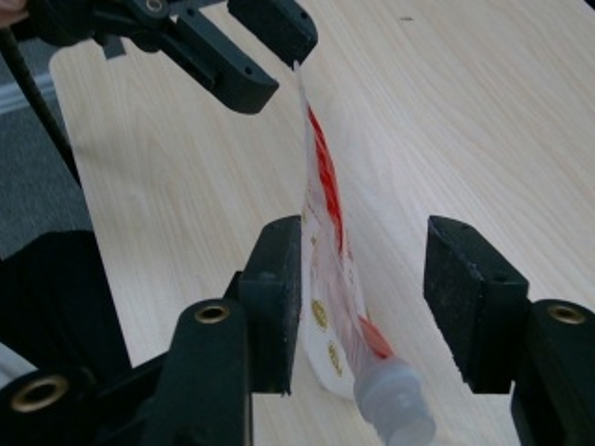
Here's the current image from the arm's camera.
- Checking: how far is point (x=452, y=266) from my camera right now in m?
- Maybe 0.078 m.
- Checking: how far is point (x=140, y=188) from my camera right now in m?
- Maybe 0.375 m.
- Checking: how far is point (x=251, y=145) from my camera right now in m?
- Maybe 0.388 m.
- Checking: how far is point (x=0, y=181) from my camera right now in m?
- Maybe 1.092 m.
